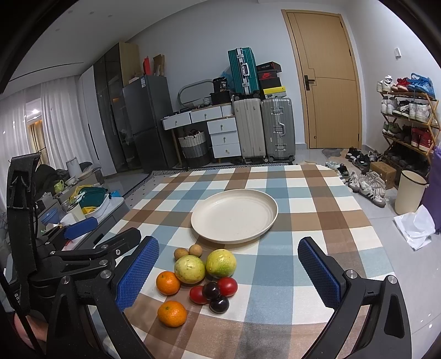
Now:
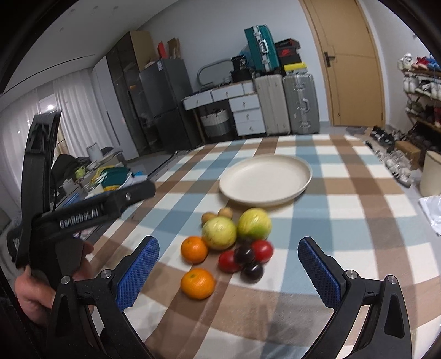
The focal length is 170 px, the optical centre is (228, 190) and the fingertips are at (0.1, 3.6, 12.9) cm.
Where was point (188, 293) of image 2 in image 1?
[164, 322]
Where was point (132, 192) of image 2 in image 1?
[121, 247]
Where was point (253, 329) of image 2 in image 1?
[222, 352]
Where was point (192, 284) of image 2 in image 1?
[167, 315]
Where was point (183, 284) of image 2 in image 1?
[159, 314]
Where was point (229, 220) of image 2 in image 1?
[198, 258]
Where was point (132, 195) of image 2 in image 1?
[121, 250]
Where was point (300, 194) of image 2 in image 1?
[266, 232]
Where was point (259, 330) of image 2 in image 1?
[227, 353]
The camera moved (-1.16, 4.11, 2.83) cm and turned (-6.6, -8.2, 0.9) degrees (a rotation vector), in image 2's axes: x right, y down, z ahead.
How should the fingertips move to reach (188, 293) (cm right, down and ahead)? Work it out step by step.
In image 1: (164, 322)
Lens distortion: too large to triangulate
Depth by eye ≈ 19.5 cm
Right of the camera ≈ -5.4 cm
Down from the camera ≈ 13.9 cm
Offset = (right, down, depth) - fingertips = (-5.4, 13.9, 19.5) - (0.1, 3.6, 12.9) = (-5.5, 10.3, 6.6) cm
Between the fingers? no
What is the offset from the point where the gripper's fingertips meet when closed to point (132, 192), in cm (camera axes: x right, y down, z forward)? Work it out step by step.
In image 1: (121, 247)
Lens distortion: too large to triangulate
Depth by eye ≈ 12.6 cm
Right of the camera ≈ -8.0 cm
Down from the camera ≈ 0.1 cm
Offset = (right, down, depth) - fingertips = (-8.0, 0.1, 12.6) - (0.1, 3.6, 12.9) = (-8.1, -3.5, -0.3) cm
Between the fingers? no
